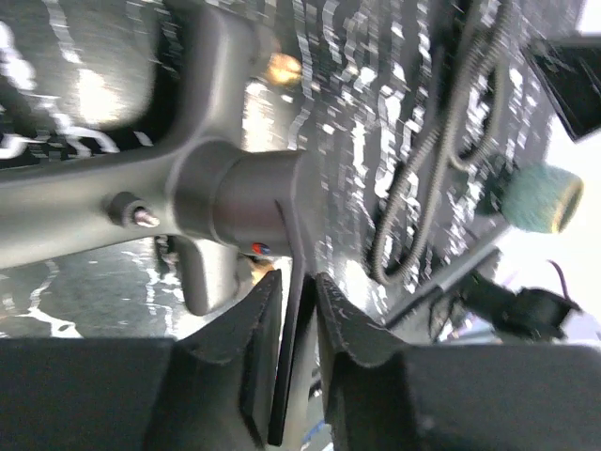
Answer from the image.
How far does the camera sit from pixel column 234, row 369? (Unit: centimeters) I'd say 4.4 cm.
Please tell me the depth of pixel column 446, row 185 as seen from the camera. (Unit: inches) 17.7 in from the camera.
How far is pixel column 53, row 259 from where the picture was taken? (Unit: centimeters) The camera is 19.9 cm from pixel column 53, row 259.
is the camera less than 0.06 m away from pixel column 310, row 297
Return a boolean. False
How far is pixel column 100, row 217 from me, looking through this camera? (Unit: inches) About 6.2 in from the camera.
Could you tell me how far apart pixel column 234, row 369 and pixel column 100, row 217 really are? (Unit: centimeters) Roughly 14.0 cm.
